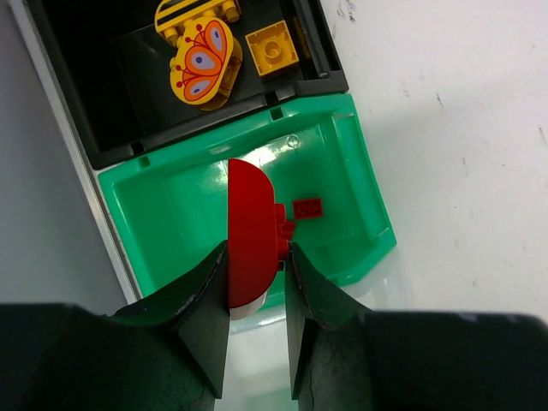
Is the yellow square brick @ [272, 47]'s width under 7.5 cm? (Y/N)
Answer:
Y
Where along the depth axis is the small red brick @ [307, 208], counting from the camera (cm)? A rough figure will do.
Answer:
28
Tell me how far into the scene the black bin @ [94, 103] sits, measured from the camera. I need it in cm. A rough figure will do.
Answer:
22
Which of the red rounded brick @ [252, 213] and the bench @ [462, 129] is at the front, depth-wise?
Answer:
red rounded brick
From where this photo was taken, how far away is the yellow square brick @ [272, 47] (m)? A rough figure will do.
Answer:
0.26
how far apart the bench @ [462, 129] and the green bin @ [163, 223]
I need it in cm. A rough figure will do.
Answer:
25
